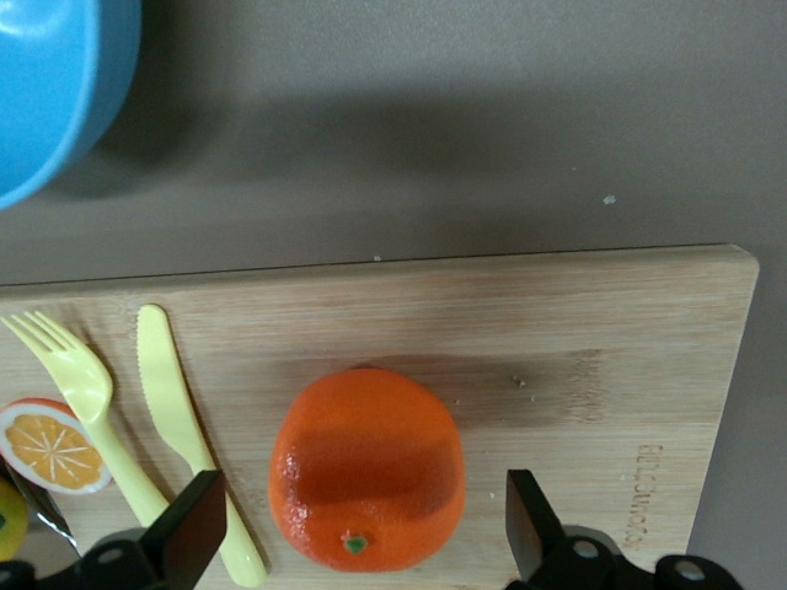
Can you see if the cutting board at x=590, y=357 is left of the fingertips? No.
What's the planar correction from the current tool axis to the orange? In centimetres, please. 0.1 centimeters right / 0.8 centimeters up.
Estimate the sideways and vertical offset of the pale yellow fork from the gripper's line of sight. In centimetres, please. 12.7 centimeters left / 2.3 centimeters up.
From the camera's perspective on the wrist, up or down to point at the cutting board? Up.
